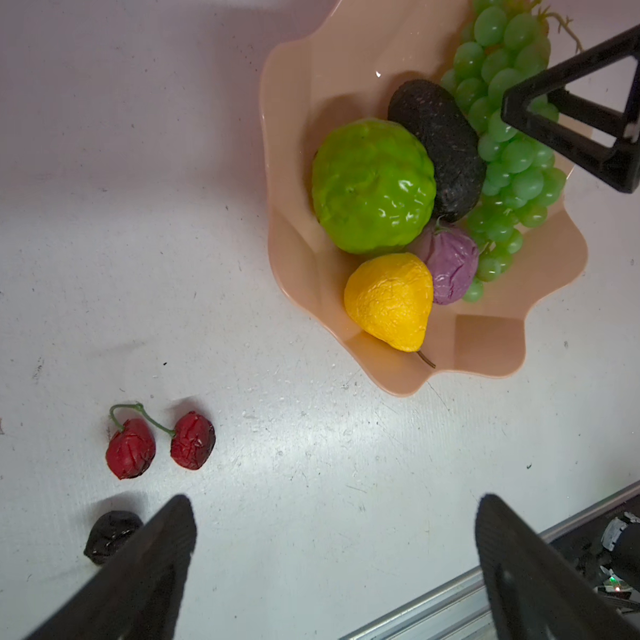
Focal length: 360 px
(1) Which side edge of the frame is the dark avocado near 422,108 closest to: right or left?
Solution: right
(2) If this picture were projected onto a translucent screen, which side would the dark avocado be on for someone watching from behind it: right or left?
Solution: left
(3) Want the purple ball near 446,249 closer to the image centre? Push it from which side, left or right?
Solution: right
